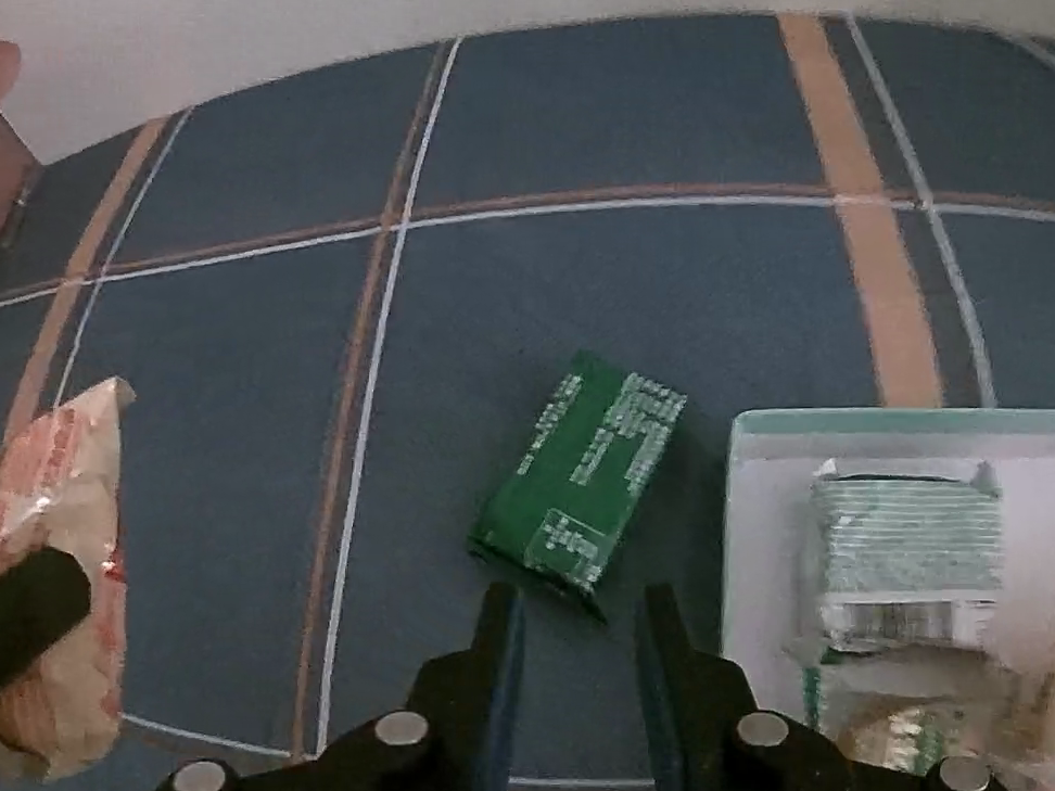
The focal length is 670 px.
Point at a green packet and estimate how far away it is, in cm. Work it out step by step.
Pixel: (557, 521)
Edge pixels: (536, 575), (637, 373)
Size in the image = sqrt((637 - 536)^2 + (575 - 373)^2) = 226 px
True size: about 7.4 cm
Distance = focal length * true size / size in the image = 670 * 7.4 / 226 = 21.9 cm
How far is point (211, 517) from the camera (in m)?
0.24
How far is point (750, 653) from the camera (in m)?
0.19
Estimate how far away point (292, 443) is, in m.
0.25
